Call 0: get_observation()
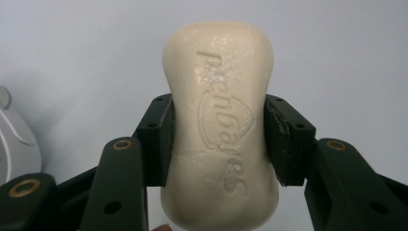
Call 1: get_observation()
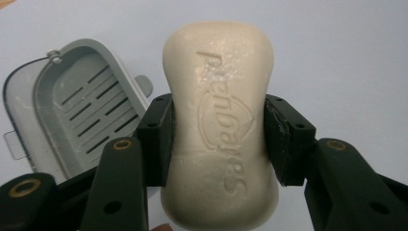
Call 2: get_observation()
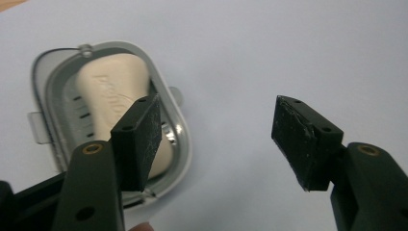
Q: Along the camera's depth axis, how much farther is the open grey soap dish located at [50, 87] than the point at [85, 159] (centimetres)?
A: around 9.1 centimetres
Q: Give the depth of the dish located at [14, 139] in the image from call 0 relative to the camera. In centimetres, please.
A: around 14.3 centimetres
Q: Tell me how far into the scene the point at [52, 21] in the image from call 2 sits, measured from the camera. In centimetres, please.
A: around 21.2 centimetres
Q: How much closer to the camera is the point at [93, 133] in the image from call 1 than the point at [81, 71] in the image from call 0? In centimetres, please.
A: 3.4 centimetres
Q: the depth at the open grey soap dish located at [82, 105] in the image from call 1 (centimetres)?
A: around 17.1 centimetres
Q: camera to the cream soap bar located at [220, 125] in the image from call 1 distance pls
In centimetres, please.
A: around 7.7 centimetres
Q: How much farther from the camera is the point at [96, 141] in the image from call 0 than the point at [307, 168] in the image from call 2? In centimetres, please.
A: 10.8 centimetres
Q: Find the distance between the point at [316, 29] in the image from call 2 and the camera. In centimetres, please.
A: around 23.3 centimetres
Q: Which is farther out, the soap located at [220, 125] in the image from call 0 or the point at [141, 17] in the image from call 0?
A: the point at [141, 17] in the image from call 0
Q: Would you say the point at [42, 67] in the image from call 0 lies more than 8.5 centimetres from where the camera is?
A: yes
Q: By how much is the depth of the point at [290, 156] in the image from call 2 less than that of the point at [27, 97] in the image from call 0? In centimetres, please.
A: 10.1 centimetres
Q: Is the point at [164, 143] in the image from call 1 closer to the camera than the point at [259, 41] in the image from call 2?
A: yes
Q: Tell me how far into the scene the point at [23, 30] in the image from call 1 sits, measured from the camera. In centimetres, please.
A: around 21.5 centimetres
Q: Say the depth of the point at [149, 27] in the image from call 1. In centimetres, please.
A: around 22.0 centimetres
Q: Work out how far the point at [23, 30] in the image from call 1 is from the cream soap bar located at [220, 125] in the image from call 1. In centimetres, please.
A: around 25.5 centimetres
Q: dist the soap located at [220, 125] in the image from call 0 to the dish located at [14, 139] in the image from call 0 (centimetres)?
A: around 15.2 centimetres
